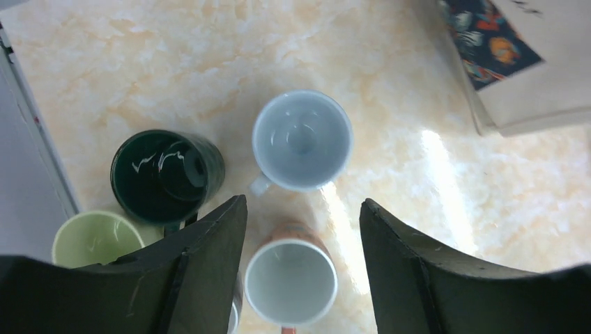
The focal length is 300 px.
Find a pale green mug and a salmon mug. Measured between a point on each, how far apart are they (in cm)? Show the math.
Pale green mug: pixel (94, 240), depth ≈ 31.0 cm
Salmon mug: pixel (290, 282), depth ≈ 31.8 cm
Offset in the image plane ≈ 20.9 cm
Depth offset = 31.8 − 31.0 = 0.8 cm
Distance = √(offset in the image plane² + depth offset²) = √(20.9² + 0.8²) = 20.9 cm
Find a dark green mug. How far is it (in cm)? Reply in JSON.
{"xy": [166, 175], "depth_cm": 34.7}
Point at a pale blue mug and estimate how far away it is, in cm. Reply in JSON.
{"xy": [301, 139], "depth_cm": 33.0}
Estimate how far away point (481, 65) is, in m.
0.277
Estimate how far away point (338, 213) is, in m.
0.359
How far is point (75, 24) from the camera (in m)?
0.338
